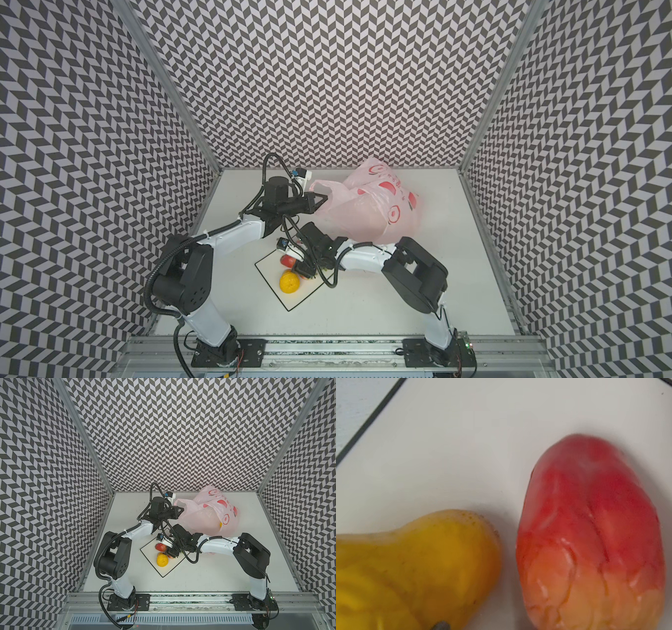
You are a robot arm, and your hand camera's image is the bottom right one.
1. In the actual world, the point at column 358, row 391 is how far from the point at column 580, row 569? Measure in inches. Just the number.
5.5
2. In the actual world, the point at column 467, row 520 is how far from the point at column 350, row 506? Measure in inches. Just the number.
2.4
3. In the actual world, the point at column 644, row 430 is how far from the point at column 651, row 387? Measure in inches. Just the number.
0.9
